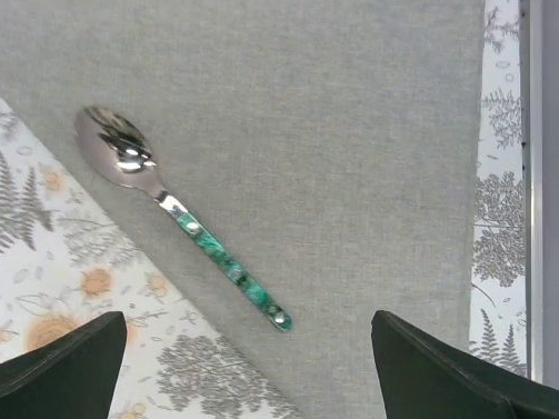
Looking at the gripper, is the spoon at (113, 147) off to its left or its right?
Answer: Left.
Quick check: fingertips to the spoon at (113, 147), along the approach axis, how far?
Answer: Approximately 18.4 centimeters.
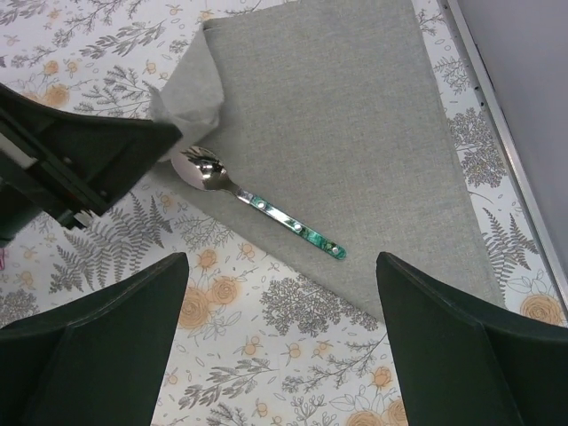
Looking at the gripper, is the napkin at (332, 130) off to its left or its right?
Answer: Right.
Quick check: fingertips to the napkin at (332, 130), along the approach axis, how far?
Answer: Approximately 24.1 centimeters.
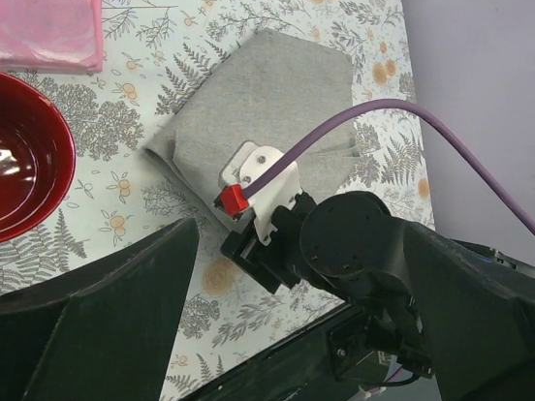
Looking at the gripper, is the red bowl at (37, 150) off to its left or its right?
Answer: Left.
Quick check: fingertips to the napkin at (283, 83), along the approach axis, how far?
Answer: Approximately 35.0 centimeters.
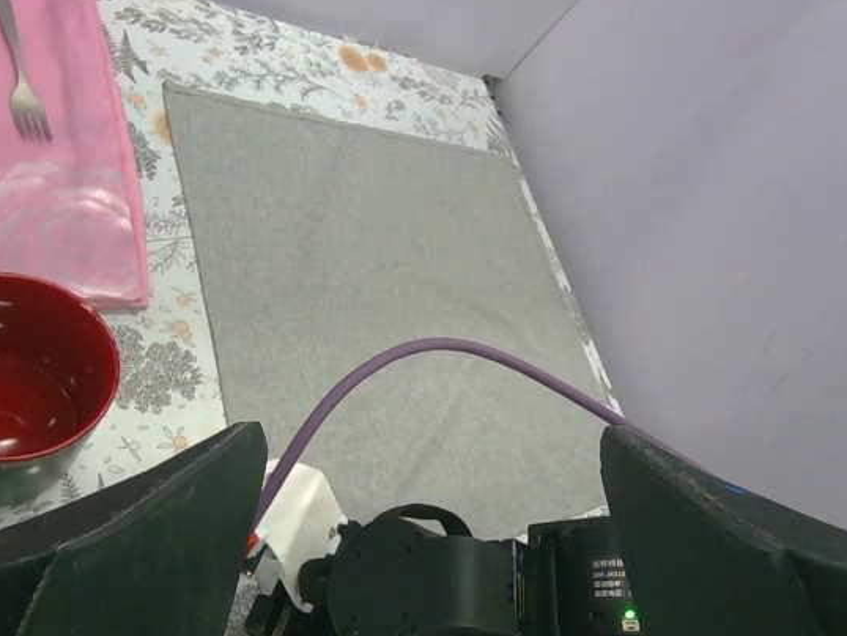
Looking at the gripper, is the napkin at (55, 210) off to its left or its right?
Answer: Left.
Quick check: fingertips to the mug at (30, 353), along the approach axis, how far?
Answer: Approximately 17.0 centimeters.
